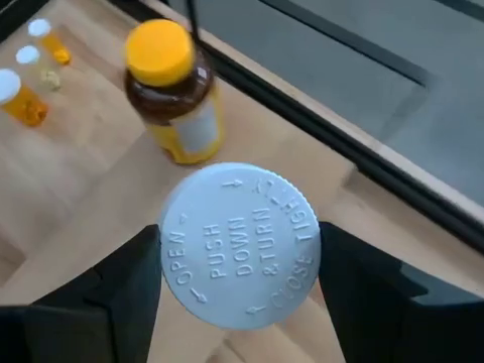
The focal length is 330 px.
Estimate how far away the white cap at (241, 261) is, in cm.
9.7
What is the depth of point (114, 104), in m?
0.423
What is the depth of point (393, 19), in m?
1.326
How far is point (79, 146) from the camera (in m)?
0.409
